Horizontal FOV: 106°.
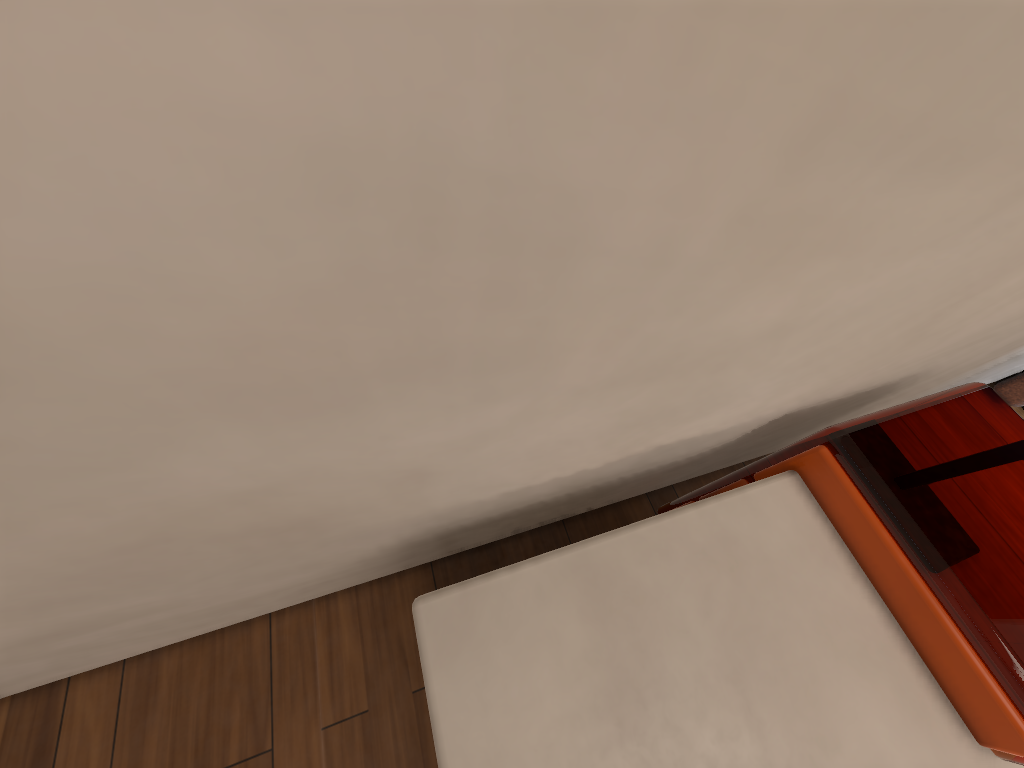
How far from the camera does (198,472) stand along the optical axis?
1.055 feet

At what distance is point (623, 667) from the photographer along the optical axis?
0.674m

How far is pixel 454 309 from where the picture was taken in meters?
0.243

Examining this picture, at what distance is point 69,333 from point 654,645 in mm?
857

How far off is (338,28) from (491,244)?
105mm

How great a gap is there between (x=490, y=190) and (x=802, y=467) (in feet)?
3.429

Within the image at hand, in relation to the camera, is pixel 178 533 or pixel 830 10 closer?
pixel 830 10

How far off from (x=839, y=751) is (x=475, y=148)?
3.452 feet

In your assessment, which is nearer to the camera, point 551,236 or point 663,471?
point 551,236

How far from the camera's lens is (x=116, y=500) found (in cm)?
32.0

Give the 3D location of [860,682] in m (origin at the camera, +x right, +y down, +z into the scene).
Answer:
(0.648, 0.555, 0.713)

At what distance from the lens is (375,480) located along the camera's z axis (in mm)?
471

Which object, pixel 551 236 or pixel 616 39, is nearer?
pixel 616 39

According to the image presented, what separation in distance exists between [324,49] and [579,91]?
9.3 centimetres

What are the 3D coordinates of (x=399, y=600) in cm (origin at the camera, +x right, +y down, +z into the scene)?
(-38.4, 73.8, 130.6)

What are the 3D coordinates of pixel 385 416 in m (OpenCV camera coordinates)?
(-0.111, 0.029, 0.337)

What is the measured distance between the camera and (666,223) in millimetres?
234

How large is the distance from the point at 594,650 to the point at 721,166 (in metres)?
0.758

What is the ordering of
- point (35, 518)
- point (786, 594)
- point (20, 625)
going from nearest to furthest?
point (35, 518) → point (20, 625) → point (786, 594)

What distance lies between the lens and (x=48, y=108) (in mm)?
112

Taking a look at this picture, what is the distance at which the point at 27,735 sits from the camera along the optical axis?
3.398 ft

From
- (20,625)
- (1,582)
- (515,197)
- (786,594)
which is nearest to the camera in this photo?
(515,197)

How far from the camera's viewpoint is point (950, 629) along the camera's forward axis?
2.291 ft
